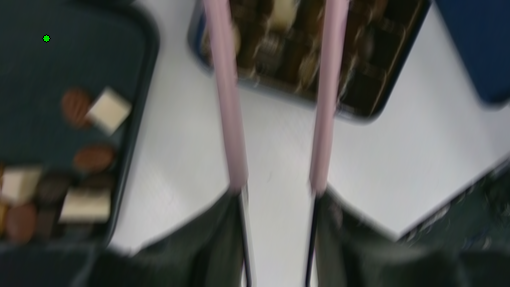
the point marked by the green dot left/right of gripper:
Left
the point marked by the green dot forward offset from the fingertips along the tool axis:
170 mm
